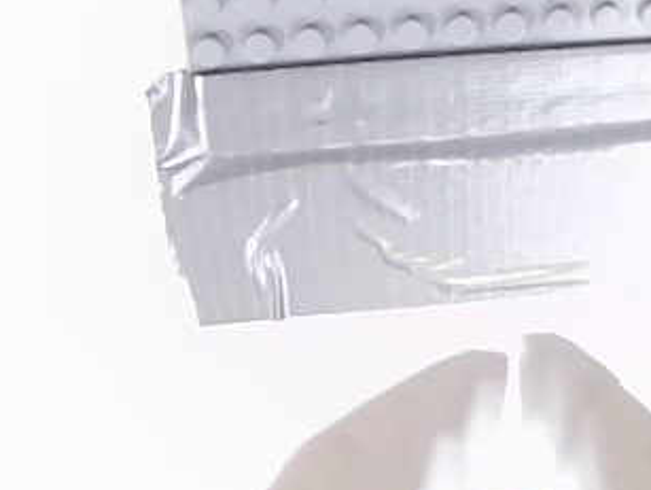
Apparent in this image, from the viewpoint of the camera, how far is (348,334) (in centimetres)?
23.1

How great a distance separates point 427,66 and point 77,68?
63mm

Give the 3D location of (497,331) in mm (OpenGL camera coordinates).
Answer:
(35, -18, -232)

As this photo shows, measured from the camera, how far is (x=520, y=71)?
0.201m

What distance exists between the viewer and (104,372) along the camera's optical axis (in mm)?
234

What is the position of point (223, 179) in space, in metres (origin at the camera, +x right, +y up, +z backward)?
(-0.019, 0.012, -0.213)

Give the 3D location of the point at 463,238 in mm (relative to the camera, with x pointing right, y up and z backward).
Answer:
(26, 1, -221)

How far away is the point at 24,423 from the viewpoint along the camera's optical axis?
0.241 meters

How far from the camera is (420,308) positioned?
22.9cm

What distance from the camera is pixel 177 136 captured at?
0.208m

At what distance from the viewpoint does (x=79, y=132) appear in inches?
8.15

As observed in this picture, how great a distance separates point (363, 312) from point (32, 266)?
0.067 meters

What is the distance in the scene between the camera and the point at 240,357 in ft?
0.766

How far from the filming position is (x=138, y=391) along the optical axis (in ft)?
0.777

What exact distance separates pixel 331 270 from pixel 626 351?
6.6 centimetres

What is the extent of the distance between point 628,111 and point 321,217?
0.061 meters

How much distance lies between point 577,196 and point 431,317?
3.8cm

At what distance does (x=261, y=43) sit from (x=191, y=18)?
0.043ft
